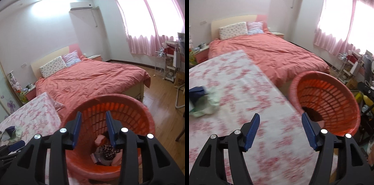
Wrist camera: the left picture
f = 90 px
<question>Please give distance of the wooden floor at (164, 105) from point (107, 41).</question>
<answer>9.3 ft</answer>
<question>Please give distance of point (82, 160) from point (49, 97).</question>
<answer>1.4 ft</answer>
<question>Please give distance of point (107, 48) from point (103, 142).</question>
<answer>10.6 ft</answer>
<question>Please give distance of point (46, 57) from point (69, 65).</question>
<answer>2.3 ft</answer>
